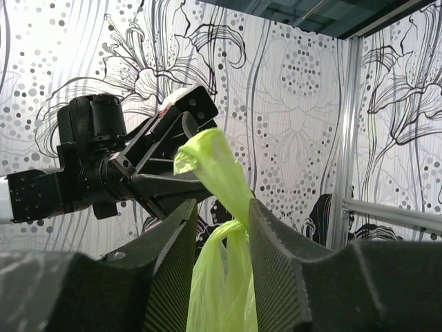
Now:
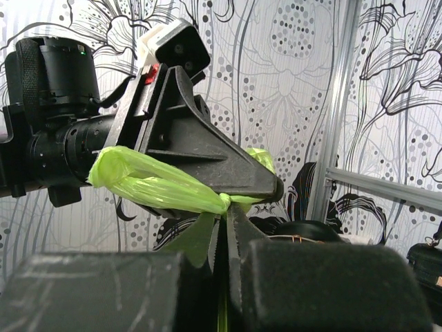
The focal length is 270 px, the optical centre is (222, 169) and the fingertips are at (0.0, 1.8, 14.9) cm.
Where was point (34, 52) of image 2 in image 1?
[87, 106]
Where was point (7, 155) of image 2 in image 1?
[62, 181]
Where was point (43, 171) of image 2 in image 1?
[87, 192]
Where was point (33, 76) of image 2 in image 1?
[85, 122]
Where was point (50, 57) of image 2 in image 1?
[95, 108]
